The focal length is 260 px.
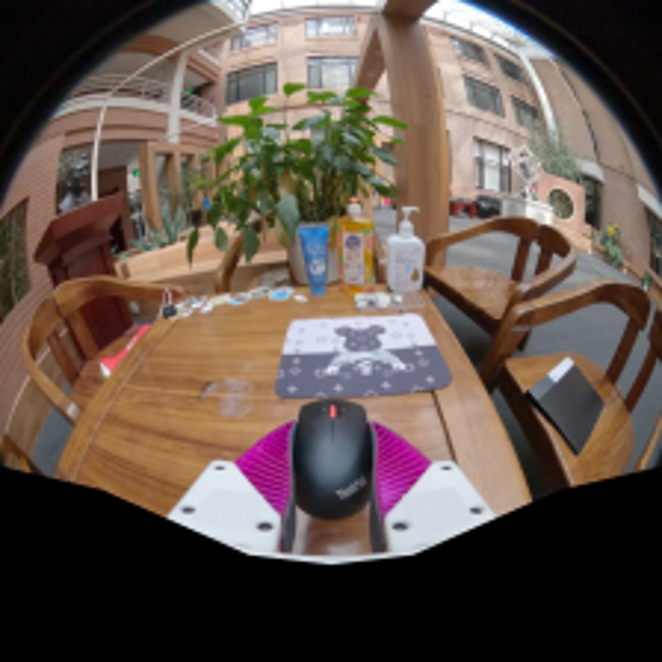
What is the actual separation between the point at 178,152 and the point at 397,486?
7145 mm

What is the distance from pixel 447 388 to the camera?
328mm

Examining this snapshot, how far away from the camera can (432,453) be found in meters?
0.25

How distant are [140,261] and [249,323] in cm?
250.0

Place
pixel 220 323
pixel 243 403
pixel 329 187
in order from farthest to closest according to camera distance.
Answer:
pixel 329 187 > pixel 220 323 > pixel 243 403

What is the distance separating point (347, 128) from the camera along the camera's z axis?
2.438 feet

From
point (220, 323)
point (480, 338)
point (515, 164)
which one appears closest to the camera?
point (220, 323)

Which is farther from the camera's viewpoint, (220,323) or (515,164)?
(515,164)

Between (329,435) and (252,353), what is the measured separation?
13.16 inches

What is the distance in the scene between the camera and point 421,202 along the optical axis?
1426mm

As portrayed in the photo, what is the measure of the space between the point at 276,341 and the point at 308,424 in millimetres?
335

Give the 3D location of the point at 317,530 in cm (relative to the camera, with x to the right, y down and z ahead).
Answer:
(-1.3, 18.5, 18.4)

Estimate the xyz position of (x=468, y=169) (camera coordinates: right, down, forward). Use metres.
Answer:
(3.732, -4.366, 5.257)

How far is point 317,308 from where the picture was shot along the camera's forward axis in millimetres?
551

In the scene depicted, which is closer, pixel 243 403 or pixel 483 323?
pixel 243 403

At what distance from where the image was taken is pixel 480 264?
248.0 centimetres

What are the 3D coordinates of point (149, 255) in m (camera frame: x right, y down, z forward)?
(-1.840, -0.754, 2.045)

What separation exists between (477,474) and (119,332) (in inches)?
79.30

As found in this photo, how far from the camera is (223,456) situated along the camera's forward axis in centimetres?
25.6

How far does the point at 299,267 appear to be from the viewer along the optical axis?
1.03 meters

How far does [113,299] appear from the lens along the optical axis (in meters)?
1.29

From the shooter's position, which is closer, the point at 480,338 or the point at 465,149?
the point at 480,338

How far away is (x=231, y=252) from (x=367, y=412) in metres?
0.96
